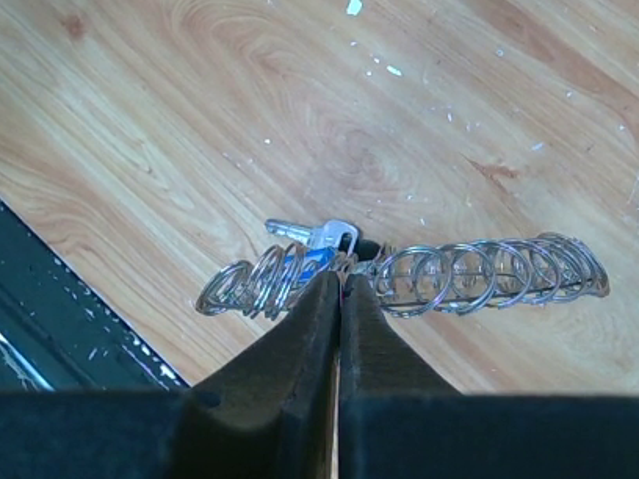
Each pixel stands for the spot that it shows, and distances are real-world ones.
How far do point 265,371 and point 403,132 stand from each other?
24.2 centimetres

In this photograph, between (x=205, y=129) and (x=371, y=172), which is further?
(x=205, y=129)

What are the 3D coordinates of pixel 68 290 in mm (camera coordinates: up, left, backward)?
(-30, 152, -384)

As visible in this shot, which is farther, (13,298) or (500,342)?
(13,298)

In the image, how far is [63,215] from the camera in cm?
38.2

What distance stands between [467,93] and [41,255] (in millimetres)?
274

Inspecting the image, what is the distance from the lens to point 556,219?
29.2cm

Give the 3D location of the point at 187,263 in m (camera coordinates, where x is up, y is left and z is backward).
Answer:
(-0.014, 0.075, -0.357)

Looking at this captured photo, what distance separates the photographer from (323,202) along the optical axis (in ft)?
1.08

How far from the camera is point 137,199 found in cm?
36.5

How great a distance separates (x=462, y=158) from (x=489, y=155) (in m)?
0.01

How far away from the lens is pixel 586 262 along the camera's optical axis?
0.943 feet

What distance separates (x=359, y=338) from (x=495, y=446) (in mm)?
69

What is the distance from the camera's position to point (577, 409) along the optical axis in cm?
3.3

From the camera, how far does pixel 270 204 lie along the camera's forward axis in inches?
13.33

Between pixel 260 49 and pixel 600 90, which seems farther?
pixel 260 49

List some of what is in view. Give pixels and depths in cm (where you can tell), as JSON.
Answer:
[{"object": "keyring", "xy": [483, 271]}, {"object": "blue-headed key", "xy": [326, 238], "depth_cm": 32.6}]

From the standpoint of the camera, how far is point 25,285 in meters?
0.39
